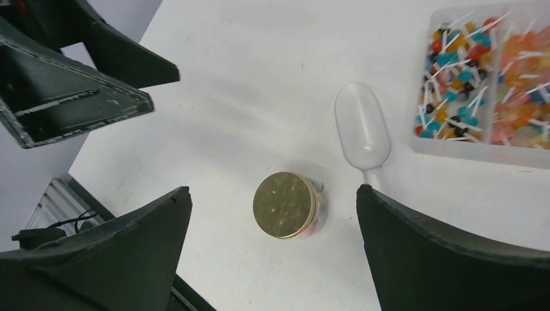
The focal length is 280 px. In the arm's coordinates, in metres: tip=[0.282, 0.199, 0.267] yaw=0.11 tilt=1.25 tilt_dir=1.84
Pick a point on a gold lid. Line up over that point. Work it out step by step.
Gold lid: pixel (283, 205)
Going straight down, the gripper lands at: (357, 229)
Offset right in the image: about -0.075 m
Offset up in the image: about 0.025 m
Image right, in the arm's axes = (cos(yaw), sin(yaw)) = (cos(0.11), sin(0.11)) = (0.994, 0.110)
Image up, in the arm's axes = (-sin(yaw), cos(yaw)) = (-0.110, 0.994)
Move = offset right * image right + offset up * image up = -0.075 * (0.994, 0.110) + 0.025 * (-0.110, 0.994) = (-0.077, 0.017) m
Target = tip + move = (0.282, 0.199) + (-0.077, 0.017) = (0.205, 0.216) m
Distance to move = sqrt((-0.077)^2 + 0.017^2) = 0.079 m
Lined up before the move (within 0.02 m)? 0.079 >= 0.02, so no
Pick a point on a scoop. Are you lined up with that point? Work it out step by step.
Scoop: pixel (361, 127)
Going straight down, the gripper lands at: (357, 229)
Offset right in the image: about 0.019 m
Offset up in the image: about 0.140 m
Image right, in the arm's axes = (cos(yaw), sin(yaw)) = (cos(0.11), sin(0.11)) = (0.994, 0.110)
Image up, in the arm's axes = (-sin(yaw), cos(yaw)) = (-0.110, 0.994)
Move = offset right * image right + offset up * image up = 0.019 * (0.994, 0.110) + 0.140 * (-0.110, 0.994) = (0.003, 0.141) m
Target = tip + move = (0.282, 0.199) + (0.003, 0.141) = (0.285, 0.340) m
Distance to move = sqrt(0.003^2 + 0.141^2) = 0.141 m
Lined up (within 0.02 m)? 0.141 >= 0.02, so no
